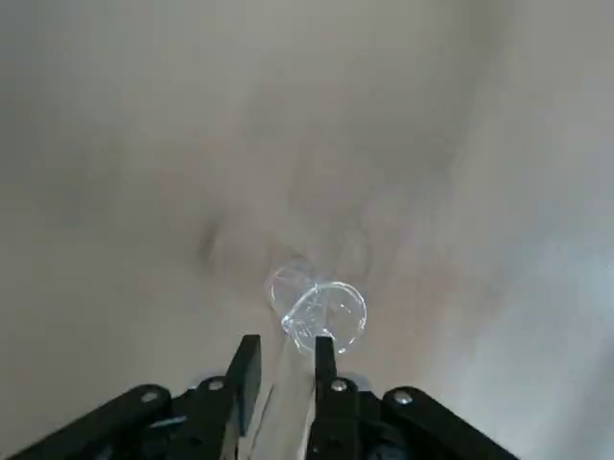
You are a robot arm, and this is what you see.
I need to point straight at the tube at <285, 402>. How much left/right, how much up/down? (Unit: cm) 1.2 left; 9.7 down
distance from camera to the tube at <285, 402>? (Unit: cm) 29.0
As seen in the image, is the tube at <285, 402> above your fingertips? no
